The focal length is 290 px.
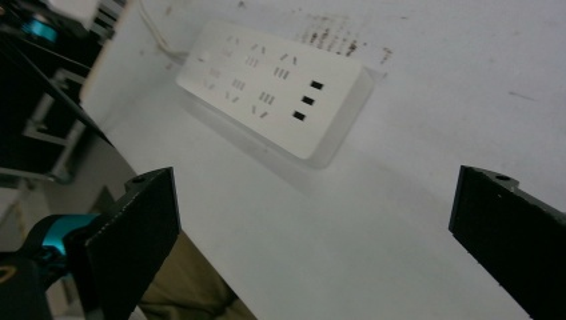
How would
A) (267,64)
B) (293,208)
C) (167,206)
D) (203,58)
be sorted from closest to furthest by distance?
1. (167,206)
2. (293,208)
3. (267,64)
4. (203,58)

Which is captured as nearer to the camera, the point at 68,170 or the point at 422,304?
the point at 422,304

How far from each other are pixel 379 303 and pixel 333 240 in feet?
0.169

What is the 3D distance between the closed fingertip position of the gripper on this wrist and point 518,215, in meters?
0.065

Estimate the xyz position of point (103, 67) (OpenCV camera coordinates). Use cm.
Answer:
(-33.0, -17.0, 53.0)

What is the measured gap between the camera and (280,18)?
0.315 metres

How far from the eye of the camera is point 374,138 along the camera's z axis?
0.734 ft

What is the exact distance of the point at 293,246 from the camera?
0.774 feet

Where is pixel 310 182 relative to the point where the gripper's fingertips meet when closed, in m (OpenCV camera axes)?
(0.014, 0.012, 0.130)

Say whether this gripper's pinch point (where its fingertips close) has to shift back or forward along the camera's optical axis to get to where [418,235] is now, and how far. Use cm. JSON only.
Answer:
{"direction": "forward", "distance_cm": 7.8}

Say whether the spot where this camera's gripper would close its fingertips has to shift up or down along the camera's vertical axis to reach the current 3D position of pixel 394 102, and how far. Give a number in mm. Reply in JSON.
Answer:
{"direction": "up", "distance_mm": 51}

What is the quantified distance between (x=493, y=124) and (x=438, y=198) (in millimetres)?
58

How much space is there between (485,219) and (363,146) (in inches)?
5.73

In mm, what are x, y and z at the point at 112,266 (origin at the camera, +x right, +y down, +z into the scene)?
(-38, 24, 64)

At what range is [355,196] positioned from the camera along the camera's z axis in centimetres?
21.9

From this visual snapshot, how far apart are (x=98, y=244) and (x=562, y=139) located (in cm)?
22.6

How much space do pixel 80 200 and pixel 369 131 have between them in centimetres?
221.3

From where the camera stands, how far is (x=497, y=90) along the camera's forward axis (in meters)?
0.188

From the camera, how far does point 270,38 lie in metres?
0.274

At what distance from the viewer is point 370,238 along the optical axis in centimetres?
20.6

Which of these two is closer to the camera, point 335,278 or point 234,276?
point 335,278

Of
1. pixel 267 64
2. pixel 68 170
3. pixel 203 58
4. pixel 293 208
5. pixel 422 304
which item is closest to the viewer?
pixel 422 304

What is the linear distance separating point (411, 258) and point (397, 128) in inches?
3.61

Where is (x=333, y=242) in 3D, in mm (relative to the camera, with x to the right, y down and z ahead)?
(38, 62, 219)

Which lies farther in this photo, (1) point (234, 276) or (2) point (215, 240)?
(2) point (215, 240)

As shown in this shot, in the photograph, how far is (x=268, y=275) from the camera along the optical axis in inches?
9.47

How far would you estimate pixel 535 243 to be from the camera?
0.068 meters
